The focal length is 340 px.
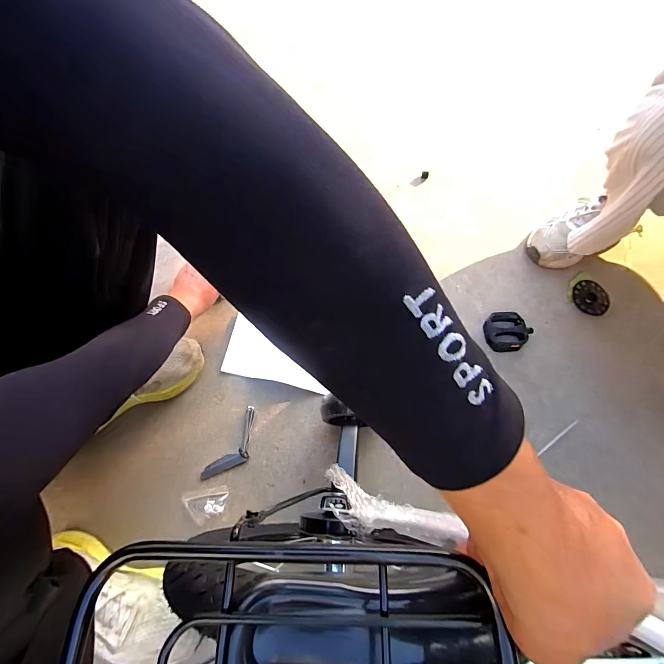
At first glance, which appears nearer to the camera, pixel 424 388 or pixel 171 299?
pixel 424 388

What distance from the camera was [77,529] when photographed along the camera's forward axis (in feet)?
1.748

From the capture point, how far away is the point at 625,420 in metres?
0.581

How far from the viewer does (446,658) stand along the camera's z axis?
8.51 inches

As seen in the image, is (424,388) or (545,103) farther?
(545,103)

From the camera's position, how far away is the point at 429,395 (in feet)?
0.378

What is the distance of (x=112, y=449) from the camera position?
564 mm

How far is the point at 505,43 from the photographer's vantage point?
54.93 inches

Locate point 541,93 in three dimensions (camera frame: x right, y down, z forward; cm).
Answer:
(98.7, -112.5, 159.4)

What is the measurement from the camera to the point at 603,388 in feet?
2.009

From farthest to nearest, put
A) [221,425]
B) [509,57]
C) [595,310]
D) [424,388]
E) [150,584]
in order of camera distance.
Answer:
[509,57] → [595,310] → [221,425] → [150,584] → [424,388]

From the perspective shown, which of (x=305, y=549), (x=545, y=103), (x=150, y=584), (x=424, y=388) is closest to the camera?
(x=424, y=388)

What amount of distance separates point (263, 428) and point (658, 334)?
0.770 metres

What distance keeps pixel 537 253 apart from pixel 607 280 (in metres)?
0.161

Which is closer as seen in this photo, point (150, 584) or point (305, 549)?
point (305, 549)

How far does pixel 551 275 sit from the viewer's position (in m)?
0.694

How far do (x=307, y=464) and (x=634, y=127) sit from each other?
63.6 cm

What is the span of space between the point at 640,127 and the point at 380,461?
1.850ft

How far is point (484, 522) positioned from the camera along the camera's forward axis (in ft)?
0.425

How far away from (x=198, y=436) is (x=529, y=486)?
0.565 m

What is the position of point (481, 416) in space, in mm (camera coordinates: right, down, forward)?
(50, 28, 113)

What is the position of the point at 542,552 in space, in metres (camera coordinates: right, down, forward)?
(0.075, 0.079, 0.121)

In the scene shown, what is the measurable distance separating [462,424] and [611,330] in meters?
0.733
